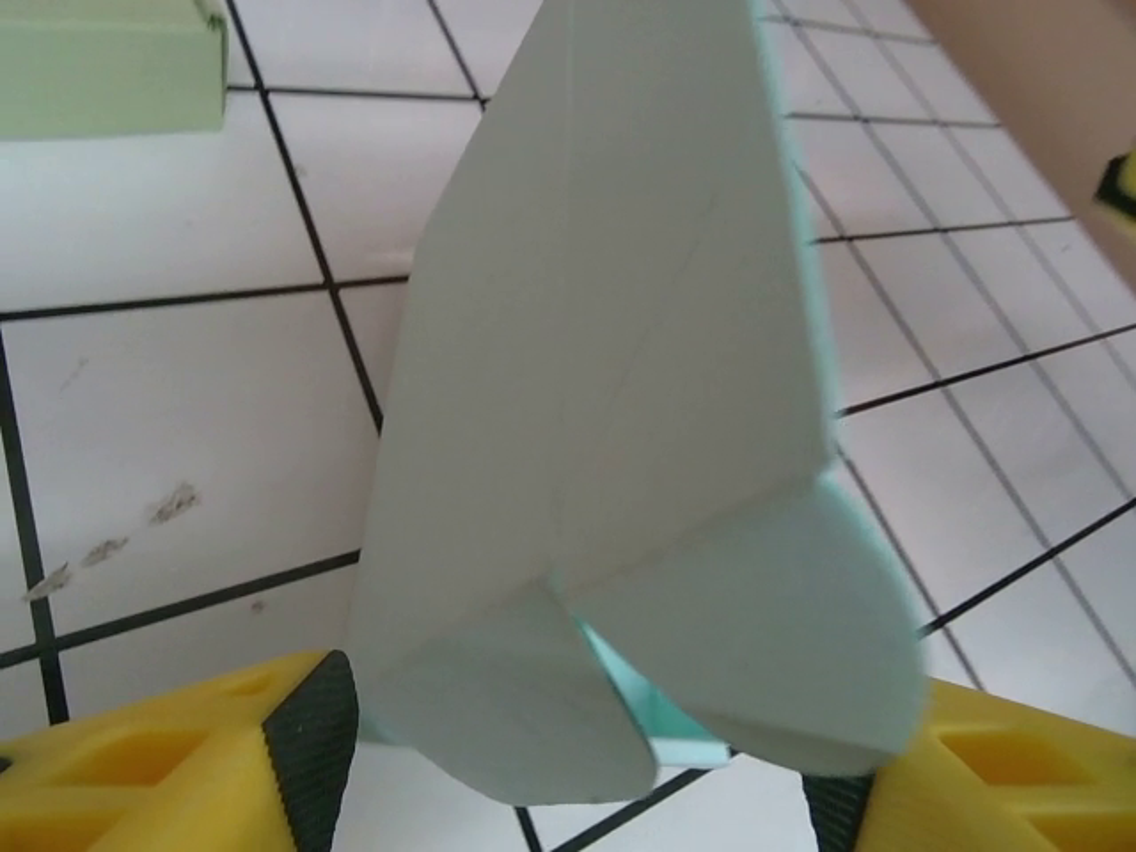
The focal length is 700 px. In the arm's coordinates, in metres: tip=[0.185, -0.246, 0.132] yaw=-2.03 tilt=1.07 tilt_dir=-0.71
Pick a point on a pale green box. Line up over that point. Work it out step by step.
Pale green box: pixel (89, 66)
Spot straight below the gripper: (575, 685)
Error right in the picture ≈ -0.129 m
Error up in the picture ≈ 0.197 m
Picture right, in the arm's axes = (cos(yaw), sin(yaw)) = (cos(-2.03), sin(-2.03)) = (-0.443, -0.896)
Picture up, in the arm's axes = (-sin(yaw), cos(yaw)) = (0.896, -0.443)
Move = error right * picture right + error up * picture up = -0.129 * (-0.443, -0.896) + 0.197 * (0.896, -0.443) = (0.234, 0.028) m
New position = tip + move = (0.185, -0.246) + (0.234, 0.028) = (0.419, -0.218) m
Distance to move = sqrt(0.234^2 + 0.028^2) = 0.236 m
Lined up before moving (within 0.02 m)? 0.236 >= 0.02, so no
